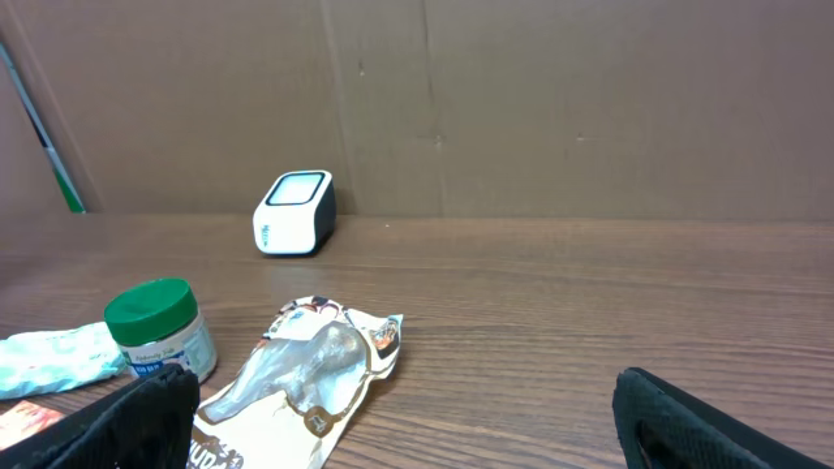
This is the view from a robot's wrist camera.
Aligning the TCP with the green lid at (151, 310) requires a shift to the left.
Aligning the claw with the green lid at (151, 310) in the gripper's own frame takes 8 in left and 5 in down.
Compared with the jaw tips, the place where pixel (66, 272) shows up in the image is higher.
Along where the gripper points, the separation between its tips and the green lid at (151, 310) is 8 in.
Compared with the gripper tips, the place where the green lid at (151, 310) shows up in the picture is higher.
